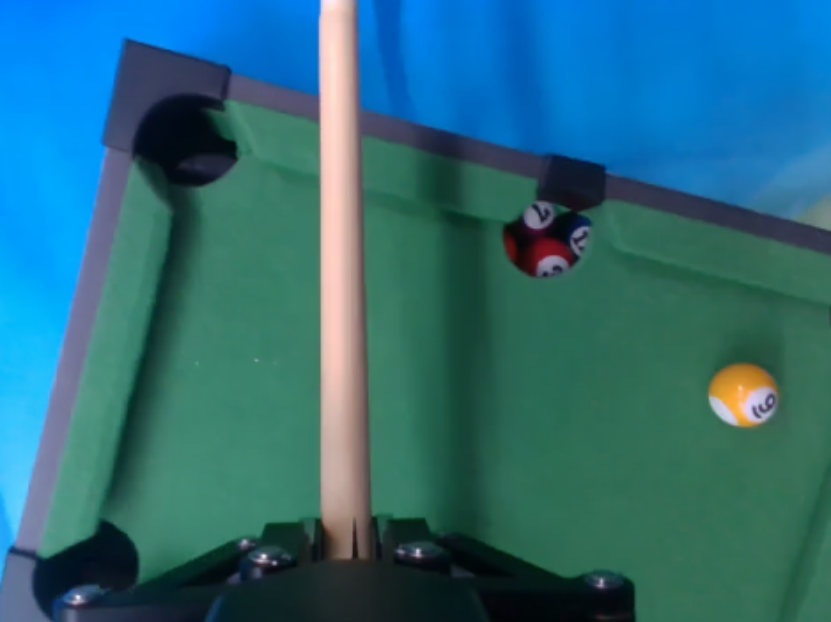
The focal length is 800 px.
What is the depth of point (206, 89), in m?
0.290
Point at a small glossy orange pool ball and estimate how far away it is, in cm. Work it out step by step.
Location: (746, 397)
Endpoints: (743, 364), (743, 427)
Apparent size = 427 - 364 = 63 px
Physical size: about 2.5 cm
Depth = focal length * physical size / apparent size = 800 * 2.5 / 63 = 31.7 cm
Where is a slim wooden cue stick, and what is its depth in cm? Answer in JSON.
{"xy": [339, 266], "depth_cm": 18.5}
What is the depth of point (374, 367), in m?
0.326
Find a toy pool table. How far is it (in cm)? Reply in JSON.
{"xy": [443, 442], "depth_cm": 33.3}
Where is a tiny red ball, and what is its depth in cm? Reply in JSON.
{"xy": [550, 247], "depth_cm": 35.2}
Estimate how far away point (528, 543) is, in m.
0.342
